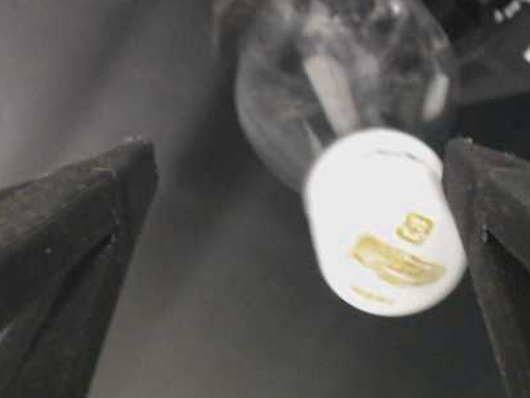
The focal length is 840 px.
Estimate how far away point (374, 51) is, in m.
0.228
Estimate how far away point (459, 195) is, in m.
0.144
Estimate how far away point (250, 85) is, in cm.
23.8
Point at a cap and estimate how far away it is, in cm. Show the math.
Location: (385, 236)
Opposite edges: (359, 131), (405, 314)
Apparent size = √((405 − 359)² + (314 − 131)²) = 189 px
Real size ≈ 4.0 cm
Distance from the camera = focal length × real size / apparent size = 840 × 4.0 / 189 = 17.8 cm
